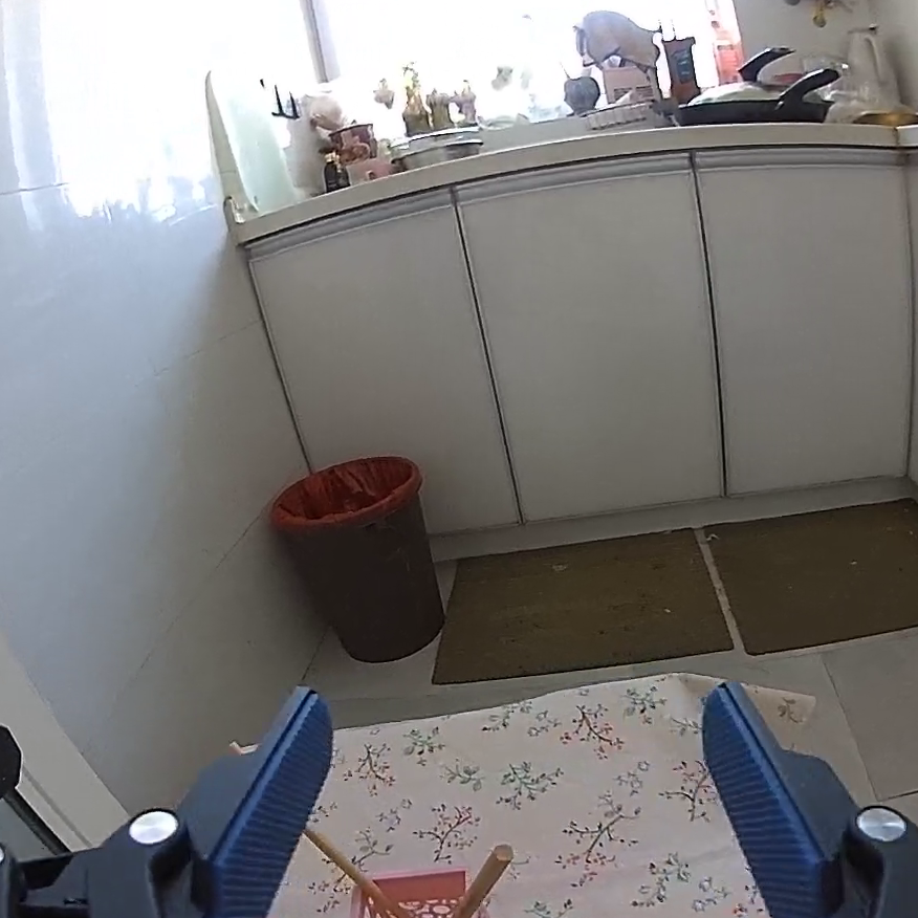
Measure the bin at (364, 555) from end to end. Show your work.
Real span ≈ 36.9 cm
Endpoints: (340, 463), (372, 663)
Span in pixels = √((372 − 340)² + (663 − 463)²) = 203 px
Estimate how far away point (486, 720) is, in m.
0.566
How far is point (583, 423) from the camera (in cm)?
115.4
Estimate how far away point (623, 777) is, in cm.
49.4
